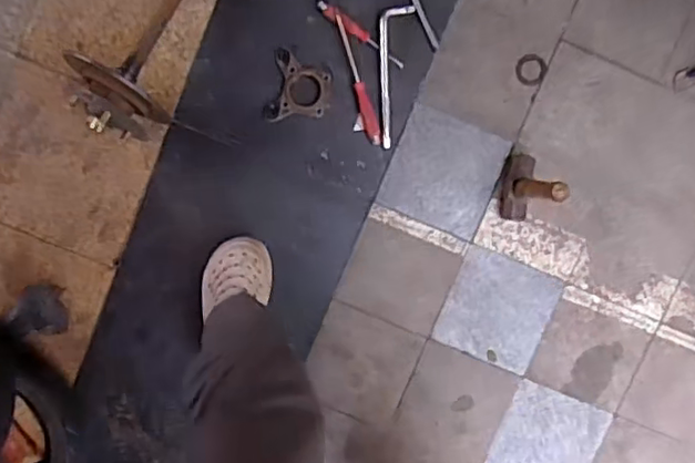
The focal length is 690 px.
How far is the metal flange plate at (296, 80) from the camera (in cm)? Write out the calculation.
Edge pixels: (281, 47), (281, 120)
True size ≈ 13.5 cm
Size in the image = 120 - 47 = 73 px
Depth = focal length × true size / size in the image = 690 × 13.5 / 73 = 127.6 cm
